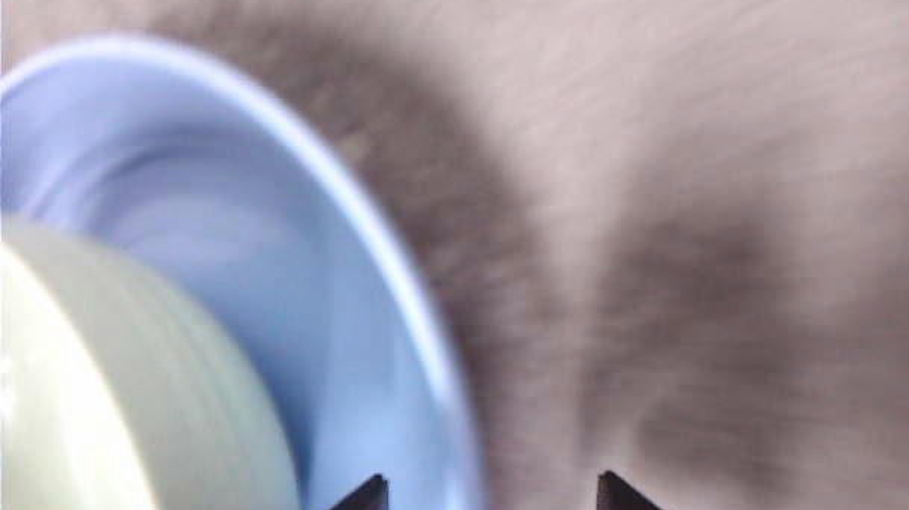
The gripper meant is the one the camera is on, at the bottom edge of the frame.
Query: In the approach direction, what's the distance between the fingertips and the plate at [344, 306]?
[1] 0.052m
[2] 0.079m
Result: [1]
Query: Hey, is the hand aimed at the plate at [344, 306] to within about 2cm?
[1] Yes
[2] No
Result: [2]
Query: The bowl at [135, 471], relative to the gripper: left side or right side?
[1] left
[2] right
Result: [1]
